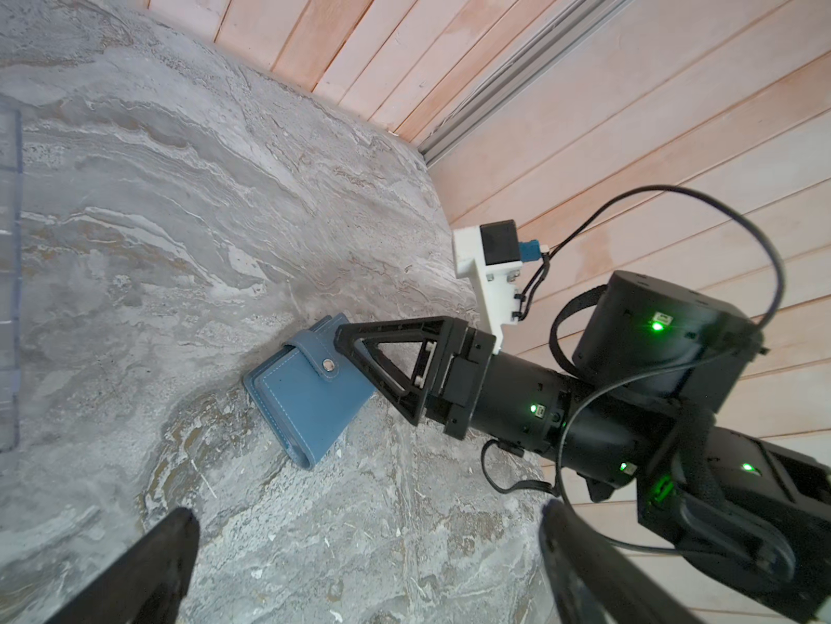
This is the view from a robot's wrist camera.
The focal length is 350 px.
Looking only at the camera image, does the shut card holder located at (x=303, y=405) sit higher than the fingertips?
Yes.

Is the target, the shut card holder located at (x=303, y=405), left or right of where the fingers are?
Left.

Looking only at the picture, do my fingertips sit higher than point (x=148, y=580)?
Yes.

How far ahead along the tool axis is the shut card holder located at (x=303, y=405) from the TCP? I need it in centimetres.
Approx. 14 centimetres.

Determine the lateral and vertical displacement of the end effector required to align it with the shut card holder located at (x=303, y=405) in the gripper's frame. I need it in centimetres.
Left 4 centimetres; down 7 centimetres.

